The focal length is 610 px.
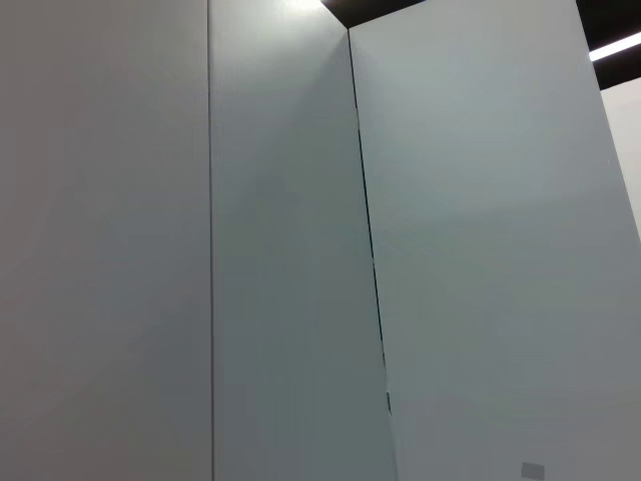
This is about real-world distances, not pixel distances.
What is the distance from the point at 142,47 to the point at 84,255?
262 mm

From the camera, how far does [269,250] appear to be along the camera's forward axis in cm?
80.6

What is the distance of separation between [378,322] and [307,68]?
44.0cm

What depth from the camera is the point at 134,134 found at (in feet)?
2.112

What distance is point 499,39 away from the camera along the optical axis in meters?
1.044

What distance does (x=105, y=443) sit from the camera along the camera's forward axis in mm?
534

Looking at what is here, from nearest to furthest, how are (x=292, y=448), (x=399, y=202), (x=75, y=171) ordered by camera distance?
1. (x=75, y=171)
2. (x=292, y=448)
3. (x=399, y=202)

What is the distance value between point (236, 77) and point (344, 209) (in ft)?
0.959

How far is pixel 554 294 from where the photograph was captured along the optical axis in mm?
895

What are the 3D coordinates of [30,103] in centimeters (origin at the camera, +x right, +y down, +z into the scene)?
(-24.9, -12.3, 54.2)

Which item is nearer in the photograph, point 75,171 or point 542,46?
point 75,171

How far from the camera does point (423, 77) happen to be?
110.0 cm

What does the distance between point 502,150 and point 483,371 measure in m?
0.352

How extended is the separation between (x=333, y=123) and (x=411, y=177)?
0.165 meters

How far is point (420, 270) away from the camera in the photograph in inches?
39.78

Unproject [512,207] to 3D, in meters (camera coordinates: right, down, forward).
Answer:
(0.310, -0.055, 0.959)

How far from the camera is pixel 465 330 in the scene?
3.106ft

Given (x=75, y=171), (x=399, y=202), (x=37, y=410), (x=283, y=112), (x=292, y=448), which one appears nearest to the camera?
(x=37, y=410)

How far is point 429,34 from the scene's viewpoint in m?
1.117

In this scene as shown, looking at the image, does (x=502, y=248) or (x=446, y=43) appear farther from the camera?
(x=446, y=43)

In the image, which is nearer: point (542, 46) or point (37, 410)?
point (37, 410)

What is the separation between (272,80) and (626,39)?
3.885 metres

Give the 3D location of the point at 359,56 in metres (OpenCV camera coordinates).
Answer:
(0.087, -0.362, 1.186)
